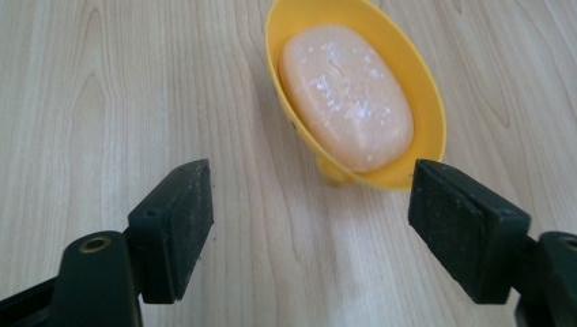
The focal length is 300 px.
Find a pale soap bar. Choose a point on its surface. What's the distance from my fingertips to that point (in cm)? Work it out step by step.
Where the fingertips would meet: pixel (311, 180), depth: about 11.2 cm
Pale soap bar: pixel (342, 85), depth: about 15.3 cm
Forward = object depth - fingertip depth = 15.3 - 11.2 = 4.1 cm
Right of the fingertips: about 1.9 cm
Down from the fingertips: about -4.7 cm
Total distance = sqrt(forward^2 + right^2 + down^2) = sqrt(4.1^2 + 1.9^2 + (-4.7)^2) = 6.5 cm
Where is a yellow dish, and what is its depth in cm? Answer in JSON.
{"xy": [295, 15], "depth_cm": 17.6}
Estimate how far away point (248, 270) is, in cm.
17.5
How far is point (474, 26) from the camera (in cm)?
22.8
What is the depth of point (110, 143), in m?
0.20
